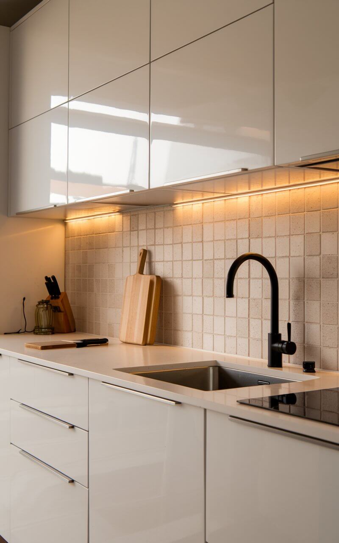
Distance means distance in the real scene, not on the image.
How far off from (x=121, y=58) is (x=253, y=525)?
1.90 meters

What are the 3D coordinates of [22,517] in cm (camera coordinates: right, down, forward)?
(-64, 107, 251)

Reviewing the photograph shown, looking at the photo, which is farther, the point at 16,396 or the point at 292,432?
the point at 16,396

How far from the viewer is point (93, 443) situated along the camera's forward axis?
2.04m

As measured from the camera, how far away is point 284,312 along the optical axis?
2189 millimetres

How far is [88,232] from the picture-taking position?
344 centimetres

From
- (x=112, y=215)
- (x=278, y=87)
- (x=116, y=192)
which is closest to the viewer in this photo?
(x=278, y=87)

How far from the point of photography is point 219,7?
6.38ft

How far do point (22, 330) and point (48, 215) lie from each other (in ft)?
2.32

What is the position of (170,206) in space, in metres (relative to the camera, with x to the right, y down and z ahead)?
(0.01, -0.32, 2.80)

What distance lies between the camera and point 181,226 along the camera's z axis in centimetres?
274

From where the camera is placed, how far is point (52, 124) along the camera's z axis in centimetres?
300

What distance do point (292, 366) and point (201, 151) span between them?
2.79 ft

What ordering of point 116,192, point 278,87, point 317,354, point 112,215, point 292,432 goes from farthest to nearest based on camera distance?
point 112,215
point 116,192
point 317,354
point 278,87
point 292,432

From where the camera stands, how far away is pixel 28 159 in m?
3.23

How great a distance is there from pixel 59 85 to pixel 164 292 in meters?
1.18

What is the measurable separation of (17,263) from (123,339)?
96 cm

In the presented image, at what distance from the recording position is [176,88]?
2.14m

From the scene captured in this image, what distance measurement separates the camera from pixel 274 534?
4.34ft

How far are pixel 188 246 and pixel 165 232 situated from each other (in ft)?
0.65

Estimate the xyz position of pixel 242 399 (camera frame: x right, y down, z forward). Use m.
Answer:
(0.19, 0.33, 1.51)

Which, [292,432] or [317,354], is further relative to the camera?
[317,354]

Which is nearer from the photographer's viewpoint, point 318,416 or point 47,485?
point 318,416
